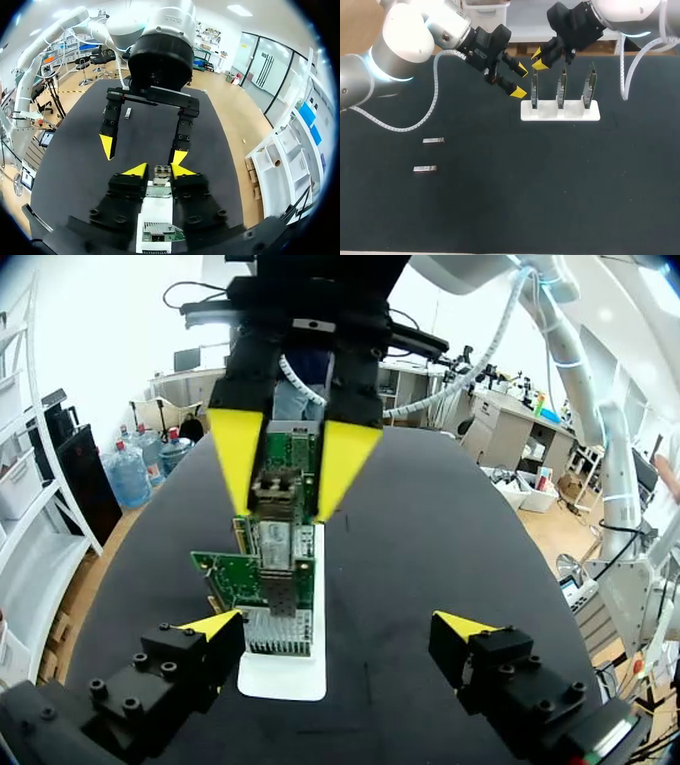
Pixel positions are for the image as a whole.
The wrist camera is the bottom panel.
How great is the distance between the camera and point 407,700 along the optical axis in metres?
0.183

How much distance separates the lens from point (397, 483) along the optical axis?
464mm

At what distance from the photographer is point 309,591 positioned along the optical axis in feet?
0.449

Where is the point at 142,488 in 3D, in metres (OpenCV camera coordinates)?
(-1.393, -0.169, 1.439)

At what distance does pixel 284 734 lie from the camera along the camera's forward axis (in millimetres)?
151

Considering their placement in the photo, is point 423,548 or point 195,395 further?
point 195,395

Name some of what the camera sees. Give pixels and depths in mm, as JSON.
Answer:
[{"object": "optical module", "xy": [279, 485], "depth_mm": 99}, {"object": "network port", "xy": [280, 589], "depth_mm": 118}]

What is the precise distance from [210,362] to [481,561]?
3054mm

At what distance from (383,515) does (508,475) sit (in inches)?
74.69

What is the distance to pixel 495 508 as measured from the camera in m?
0.433

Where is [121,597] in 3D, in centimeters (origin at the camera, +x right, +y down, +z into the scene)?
(-27.4, 10.6, 22.2)

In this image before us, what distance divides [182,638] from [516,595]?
1.226 feet

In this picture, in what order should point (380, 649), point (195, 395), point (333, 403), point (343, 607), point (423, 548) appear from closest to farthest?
point (333, 403) < point (380, 649) < point (343, 607) < point (423, 548) < point (195, 395)

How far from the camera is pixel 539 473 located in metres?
1.720

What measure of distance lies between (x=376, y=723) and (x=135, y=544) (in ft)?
1.264

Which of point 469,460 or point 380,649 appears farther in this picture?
point 469,460

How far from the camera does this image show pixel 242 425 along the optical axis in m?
0.111

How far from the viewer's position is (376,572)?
305 mm
